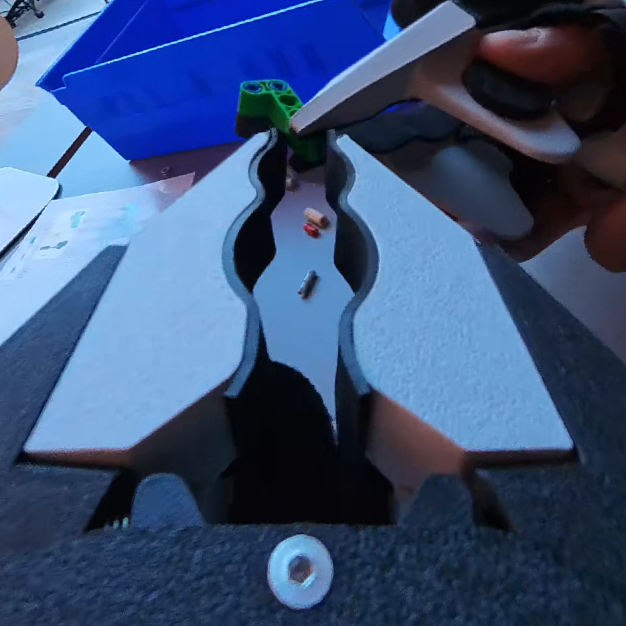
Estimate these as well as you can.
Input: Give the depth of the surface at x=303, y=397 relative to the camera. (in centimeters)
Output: approximately 27.7 cm
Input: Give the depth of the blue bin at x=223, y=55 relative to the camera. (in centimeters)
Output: approximately 34.4 cm
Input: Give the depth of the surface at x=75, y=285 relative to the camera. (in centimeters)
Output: approximately 8.8 cm
